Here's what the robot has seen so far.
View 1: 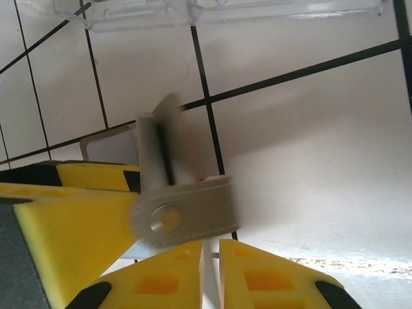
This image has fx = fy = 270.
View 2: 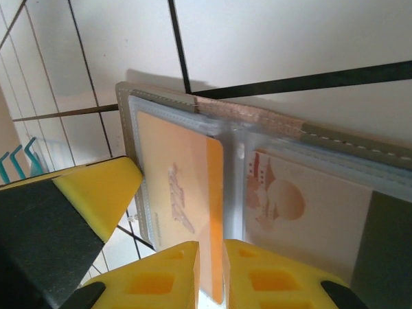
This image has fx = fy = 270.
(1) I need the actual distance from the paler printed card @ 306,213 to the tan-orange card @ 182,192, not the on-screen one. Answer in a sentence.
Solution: The distance separating the paler printed card @ 306,213 and the tan-orange card @ 182,192 is roughly 0.06 metres.
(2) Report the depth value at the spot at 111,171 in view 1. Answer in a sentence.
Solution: By my estimate, the spot at 111,171 in view 1 is 0.15 metres from the camera.
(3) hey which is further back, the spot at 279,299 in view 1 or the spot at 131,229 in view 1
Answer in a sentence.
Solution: Out of the spot at 279,299 in view 1 and the spot at 131,229 in view 1, the one further from the camera is the spot at 131,229 in view 1.
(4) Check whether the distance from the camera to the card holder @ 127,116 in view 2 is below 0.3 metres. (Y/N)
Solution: Y
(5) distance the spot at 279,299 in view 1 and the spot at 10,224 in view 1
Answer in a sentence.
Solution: The real-world distance between the spot at 279,299 in view 1 and the spot at 10,224 in view 1 is approximately 0.07 metres.
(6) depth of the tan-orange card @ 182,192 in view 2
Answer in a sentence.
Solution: The camera depth at the tan-orange card @ 182,192 in view 2 is 0.12 metres.
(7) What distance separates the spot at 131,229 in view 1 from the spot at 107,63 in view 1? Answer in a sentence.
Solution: The 3D distance between the spot at 131,229 in view 1 and the spot at 107,63 in view 1 comes to 0.16 metres.
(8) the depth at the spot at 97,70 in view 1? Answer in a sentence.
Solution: The distance from the camera to the spot at 97,70 in view 1 is 0.22 metres.
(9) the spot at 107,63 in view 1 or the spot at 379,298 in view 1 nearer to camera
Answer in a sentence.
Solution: Of the spot at 107,63 in view 1 and the spot at 379,298 in view 1, the lower depth value goes to the spot at 379,298 in view 1.
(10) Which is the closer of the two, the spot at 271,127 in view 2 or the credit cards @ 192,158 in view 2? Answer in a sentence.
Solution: Looking at the spot at 271,127 in view 2 and the credit cards @ 192,158 in view 2, the camera sits closer to the spot at 271,127 in view 2.
